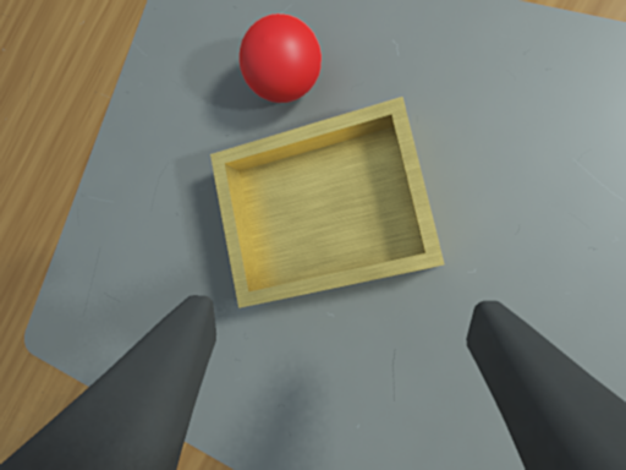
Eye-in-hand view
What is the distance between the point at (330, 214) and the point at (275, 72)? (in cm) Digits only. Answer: 7.0
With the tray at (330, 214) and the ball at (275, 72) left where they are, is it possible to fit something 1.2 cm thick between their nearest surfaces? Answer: yes
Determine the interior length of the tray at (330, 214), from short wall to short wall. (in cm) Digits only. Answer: 8.2
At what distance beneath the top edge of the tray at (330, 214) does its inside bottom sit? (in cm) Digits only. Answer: 1.7
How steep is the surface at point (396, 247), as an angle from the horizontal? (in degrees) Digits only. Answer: 0
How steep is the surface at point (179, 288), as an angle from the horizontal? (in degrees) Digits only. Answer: 0
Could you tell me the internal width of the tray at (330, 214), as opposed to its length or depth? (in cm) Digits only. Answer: 6.3
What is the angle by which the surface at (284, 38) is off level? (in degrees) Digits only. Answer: 23
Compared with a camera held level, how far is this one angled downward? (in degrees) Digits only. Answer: 75
